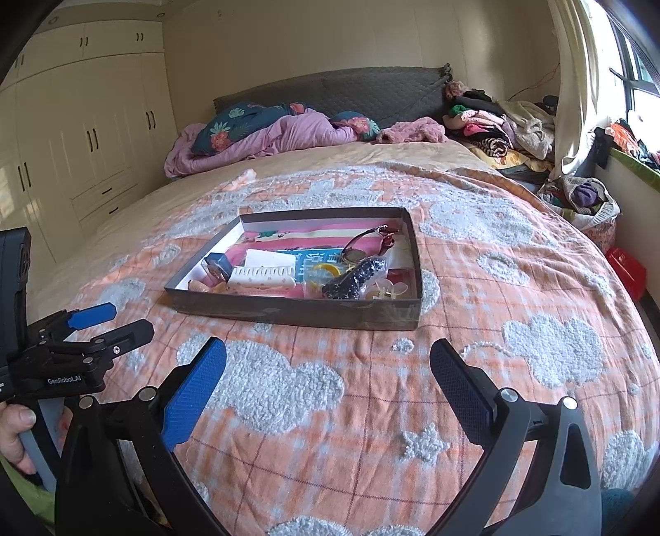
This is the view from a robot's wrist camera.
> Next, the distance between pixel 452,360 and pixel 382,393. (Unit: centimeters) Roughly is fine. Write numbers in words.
Twelve centimetres.
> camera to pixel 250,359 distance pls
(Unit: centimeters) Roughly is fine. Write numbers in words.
Twenty-three centimetres.
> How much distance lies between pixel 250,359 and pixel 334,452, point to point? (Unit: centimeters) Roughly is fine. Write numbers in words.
Twelve centimetres.
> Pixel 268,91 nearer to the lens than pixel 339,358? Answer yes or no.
No.
